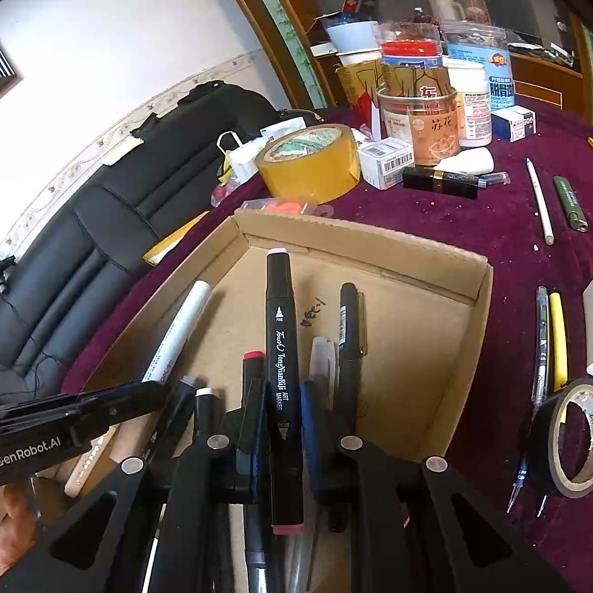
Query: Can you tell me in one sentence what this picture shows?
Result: A black gripper holds a marker over a shallow cardboard box of pens on a cluttered table with a dark purple cloth, with a black sofa behind it.
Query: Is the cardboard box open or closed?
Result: Open at the top
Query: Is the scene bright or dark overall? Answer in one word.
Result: Bright
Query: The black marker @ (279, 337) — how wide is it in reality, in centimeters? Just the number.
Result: 1.3
